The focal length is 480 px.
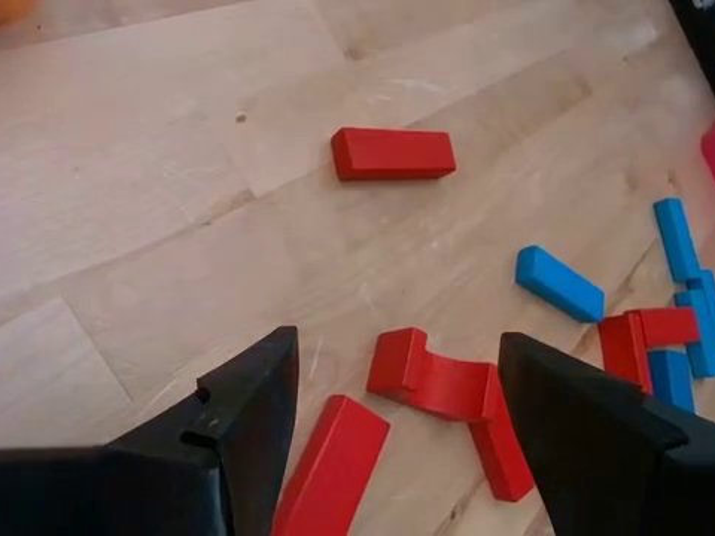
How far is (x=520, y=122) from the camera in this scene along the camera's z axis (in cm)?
36.5

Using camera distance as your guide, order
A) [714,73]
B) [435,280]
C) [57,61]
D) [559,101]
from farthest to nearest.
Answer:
[714,73], [559,101], [435,280], [57,61]

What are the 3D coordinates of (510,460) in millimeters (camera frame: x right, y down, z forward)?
(83, 105, 261)

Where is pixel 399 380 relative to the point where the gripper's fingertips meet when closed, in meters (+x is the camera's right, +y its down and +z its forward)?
(0.009, 0.032, 0.116)

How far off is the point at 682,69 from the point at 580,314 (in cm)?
42.8

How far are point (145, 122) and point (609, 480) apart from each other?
216mm

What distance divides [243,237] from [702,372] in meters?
0.412

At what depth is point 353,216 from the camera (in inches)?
10.29

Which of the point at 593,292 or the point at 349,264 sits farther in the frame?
the point at 593,292

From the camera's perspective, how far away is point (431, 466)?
0.252 m

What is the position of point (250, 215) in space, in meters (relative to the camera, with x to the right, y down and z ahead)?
(-0.051, -0.025, 0.230)

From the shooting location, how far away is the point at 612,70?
0.470 metres

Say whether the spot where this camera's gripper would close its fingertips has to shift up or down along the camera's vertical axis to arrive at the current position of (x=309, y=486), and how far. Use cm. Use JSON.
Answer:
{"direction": "down", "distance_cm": 7.1}

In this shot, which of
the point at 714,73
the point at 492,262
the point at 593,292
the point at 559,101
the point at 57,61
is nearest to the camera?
the point at 57,61

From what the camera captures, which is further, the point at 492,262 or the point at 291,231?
the point at 492,262

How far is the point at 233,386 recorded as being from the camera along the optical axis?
2.98 inches

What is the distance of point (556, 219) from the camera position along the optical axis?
36.0cm

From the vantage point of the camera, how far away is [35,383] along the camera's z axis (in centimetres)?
17.1

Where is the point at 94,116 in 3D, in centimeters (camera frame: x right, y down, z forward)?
(-11.1, -6.4, 20.2)

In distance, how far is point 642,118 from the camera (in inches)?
18.97

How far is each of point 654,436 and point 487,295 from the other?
9.62 inches

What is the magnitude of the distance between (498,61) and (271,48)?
0.192m

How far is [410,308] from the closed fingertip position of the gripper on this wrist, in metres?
0.159

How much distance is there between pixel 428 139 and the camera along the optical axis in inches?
11.18

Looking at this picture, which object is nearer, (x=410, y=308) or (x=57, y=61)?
(x=57, y=61)

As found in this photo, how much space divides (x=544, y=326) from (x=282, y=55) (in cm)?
23.6

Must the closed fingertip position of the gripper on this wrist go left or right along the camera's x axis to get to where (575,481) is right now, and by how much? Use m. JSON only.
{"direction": "right", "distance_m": 0.025}
